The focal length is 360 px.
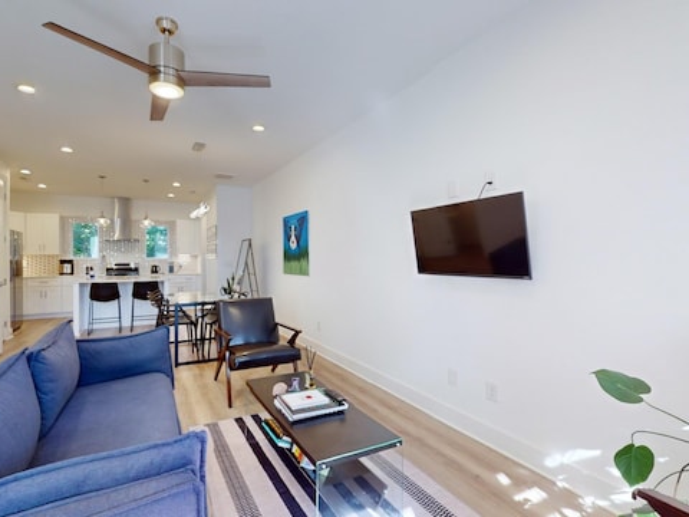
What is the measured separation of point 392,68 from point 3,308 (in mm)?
5743

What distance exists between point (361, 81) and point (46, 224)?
293 inches

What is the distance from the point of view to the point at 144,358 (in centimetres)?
232

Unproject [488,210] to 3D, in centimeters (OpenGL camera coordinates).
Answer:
(89, 31, -242)

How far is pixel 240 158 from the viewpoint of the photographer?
5061 millimetres

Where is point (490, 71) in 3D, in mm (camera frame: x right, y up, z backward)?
(950, 1257, -2555)

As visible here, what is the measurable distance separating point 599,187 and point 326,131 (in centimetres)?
285

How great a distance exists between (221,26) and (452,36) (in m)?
1.56

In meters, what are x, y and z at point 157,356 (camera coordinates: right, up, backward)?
(-1.33, -0.69, -2.37)

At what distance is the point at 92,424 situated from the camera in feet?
5.17

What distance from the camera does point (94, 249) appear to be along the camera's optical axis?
7549 mm

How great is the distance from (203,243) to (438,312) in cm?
649

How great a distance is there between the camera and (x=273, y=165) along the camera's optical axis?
547 cm

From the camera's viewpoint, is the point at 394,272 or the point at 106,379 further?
the point at 394,272

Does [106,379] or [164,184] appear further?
[164,184]

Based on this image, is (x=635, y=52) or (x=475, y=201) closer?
(x=635, y=52)

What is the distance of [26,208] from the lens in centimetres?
689

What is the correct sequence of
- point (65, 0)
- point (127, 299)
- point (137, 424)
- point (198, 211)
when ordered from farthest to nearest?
point (127, 299) → point (198, 211) → point (65, 0) → point (137, 424)

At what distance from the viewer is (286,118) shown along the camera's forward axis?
12.3 ft

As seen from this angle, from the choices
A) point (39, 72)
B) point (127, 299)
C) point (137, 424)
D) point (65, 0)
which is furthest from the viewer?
point (127, 299)

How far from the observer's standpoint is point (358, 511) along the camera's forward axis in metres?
1.75

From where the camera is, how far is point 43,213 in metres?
6.95

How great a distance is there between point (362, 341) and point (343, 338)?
377 mm
